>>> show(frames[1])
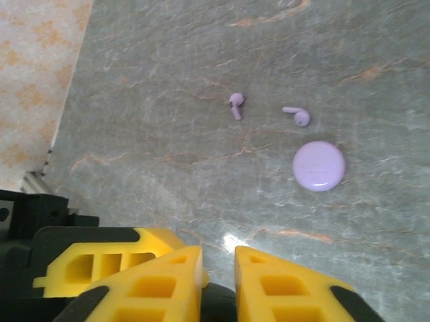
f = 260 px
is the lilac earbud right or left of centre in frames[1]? Right
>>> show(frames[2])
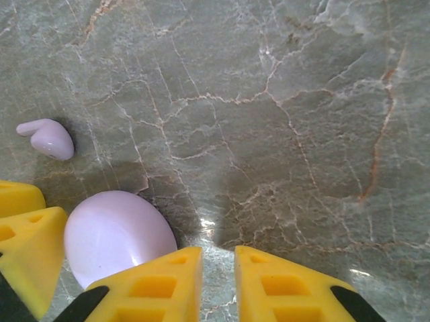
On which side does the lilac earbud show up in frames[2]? Left
